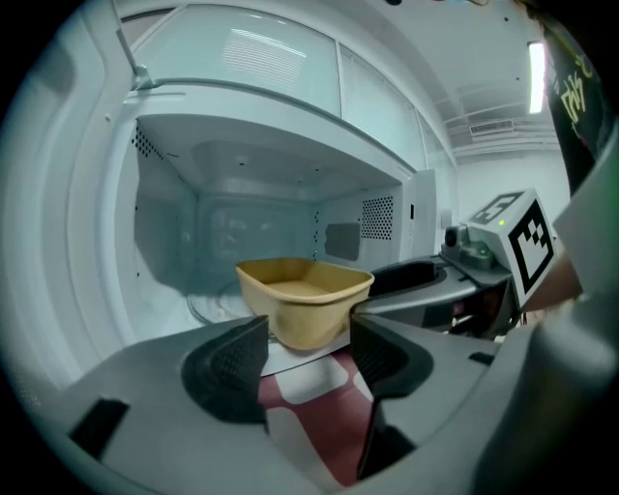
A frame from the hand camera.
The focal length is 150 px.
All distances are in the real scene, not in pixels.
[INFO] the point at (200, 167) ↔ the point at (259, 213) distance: 19.7 cm.
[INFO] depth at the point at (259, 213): 33.8 cm.
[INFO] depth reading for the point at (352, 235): 26.3 cm.
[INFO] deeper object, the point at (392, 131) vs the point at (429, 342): The point at (392, 131).
